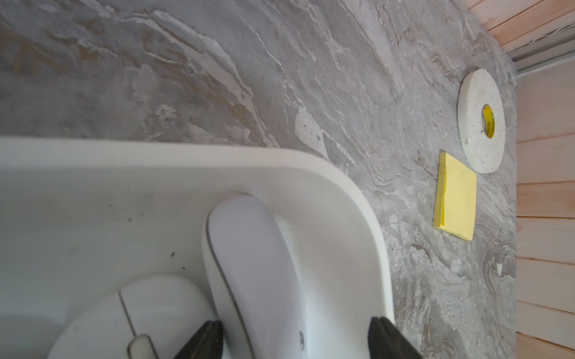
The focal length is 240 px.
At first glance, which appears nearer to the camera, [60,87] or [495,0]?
[60,87]

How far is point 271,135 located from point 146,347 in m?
0.113

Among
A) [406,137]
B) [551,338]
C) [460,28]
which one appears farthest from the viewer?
[551,338]

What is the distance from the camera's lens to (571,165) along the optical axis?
14.17 inches

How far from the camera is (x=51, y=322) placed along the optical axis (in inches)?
3.58

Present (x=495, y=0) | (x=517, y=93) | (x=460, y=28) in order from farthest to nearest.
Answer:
1. (x=517, y=93)
2. (x=495, y=0)
3. (x=460, y=28)

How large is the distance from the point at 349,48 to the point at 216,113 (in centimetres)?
12.3

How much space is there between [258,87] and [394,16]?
16.5 cm

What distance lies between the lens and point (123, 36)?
115 millimetres

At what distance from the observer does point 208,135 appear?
0.130 meters

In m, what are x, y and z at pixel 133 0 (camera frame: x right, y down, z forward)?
(-0.072, -0.078, 0.118)

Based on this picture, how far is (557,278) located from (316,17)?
1.685 feet

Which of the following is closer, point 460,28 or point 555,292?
point 460,28

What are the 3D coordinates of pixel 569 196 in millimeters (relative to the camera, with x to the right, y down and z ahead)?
(447, 25, 357)

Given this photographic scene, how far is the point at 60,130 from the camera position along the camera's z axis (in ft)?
0.332

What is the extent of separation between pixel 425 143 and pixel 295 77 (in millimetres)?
158

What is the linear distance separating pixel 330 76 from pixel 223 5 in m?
0.081

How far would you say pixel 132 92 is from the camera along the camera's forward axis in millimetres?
115

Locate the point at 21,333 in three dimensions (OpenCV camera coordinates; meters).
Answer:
(-0.097, 0.053, 0.087)

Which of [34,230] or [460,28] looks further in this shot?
[460,28]

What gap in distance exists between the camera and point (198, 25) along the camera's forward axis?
0.434 ft

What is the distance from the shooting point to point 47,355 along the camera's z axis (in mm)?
90

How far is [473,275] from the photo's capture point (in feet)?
0.904
